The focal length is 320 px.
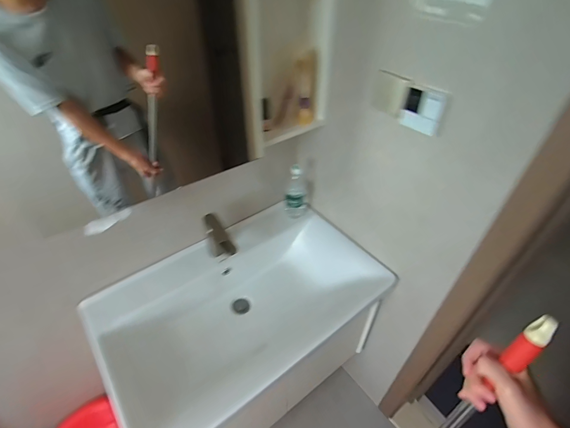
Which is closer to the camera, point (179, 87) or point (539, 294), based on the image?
point (179, 87)

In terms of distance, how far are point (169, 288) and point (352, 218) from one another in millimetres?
638

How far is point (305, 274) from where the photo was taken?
1.12 m

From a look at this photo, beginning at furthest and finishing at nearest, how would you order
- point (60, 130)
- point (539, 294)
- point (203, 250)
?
point (539, 294) → point (60, 130) → point (203, 250)

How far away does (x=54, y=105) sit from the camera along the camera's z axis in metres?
1.18

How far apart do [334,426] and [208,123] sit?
61.12 inches

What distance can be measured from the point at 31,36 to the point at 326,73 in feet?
3.23

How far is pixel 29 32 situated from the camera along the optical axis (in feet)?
3.41

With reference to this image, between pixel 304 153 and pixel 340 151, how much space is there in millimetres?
129

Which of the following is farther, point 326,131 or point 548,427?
point 326,131

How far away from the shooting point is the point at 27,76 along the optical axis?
1.09 metres

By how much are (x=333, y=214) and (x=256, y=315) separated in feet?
1.45

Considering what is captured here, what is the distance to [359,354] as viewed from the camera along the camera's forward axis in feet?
4.37

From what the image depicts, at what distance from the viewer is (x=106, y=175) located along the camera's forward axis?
4.804 ft

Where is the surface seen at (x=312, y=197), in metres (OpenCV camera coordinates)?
(0.103, -0.060, 1.178)

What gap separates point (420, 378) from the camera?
137.4 centimetres

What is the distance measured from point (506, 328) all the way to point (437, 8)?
1.83 m

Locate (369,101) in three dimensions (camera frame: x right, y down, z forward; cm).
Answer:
(21.9, -29.3, 82.9)

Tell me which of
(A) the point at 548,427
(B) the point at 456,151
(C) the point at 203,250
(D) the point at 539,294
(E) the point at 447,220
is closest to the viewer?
(A) the point at 548,427

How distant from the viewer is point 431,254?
3.298ft

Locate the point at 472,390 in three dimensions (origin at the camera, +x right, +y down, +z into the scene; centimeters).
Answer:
(25.1, 23.7, 42.8)

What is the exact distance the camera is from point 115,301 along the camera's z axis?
87.5cm

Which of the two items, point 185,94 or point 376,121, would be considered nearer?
point 376,121
